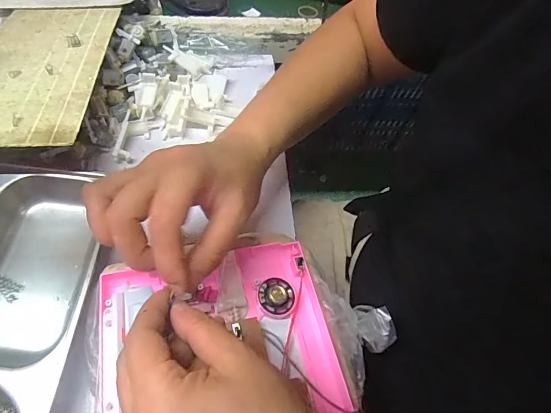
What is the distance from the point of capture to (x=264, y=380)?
0.193 meters

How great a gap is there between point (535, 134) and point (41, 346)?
1.643 ft

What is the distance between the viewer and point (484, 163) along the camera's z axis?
437 mm

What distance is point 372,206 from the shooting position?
0.458 m

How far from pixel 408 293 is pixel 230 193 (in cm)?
27.6

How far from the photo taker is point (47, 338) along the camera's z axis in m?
0.283

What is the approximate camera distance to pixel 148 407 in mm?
169

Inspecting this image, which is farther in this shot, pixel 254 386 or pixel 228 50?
pixel 228 50

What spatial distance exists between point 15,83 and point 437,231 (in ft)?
1.547

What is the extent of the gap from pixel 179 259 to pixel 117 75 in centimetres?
29.5

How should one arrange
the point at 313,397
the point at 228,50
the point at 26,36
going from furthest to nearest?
1. the point at 228,50
2. the point at 26,36
3. the point at 313,397

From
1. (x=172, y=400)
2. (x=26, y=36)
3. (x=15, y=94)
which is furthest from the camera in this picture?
(x=26, y=36)

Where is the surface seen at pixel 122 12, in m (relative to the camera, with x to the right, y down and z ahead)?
(-0.198, -0.252, 0.437)

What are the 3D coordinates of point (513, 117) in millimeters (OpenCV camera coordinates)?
(246, -96, 420)

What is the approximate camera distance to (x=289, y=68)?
34.9cm

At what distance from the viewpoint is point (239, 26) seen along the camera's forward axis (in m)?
0.494

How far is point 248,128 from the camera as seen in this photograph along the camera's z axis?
0.292 meters

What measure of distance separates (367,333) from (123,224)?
0.715 ft

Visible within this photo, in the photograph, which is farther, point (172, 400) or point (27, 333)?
point (27, 333)

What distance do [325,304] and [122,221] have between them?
17.3 cm

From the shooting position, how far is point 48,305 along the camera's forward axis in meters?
0.300

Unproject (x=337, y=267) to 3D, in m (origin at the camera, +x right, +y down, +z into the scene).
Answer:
(0.065, 0.065, 0.433)

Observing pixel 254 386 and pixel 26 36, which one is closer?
pixel 254 386
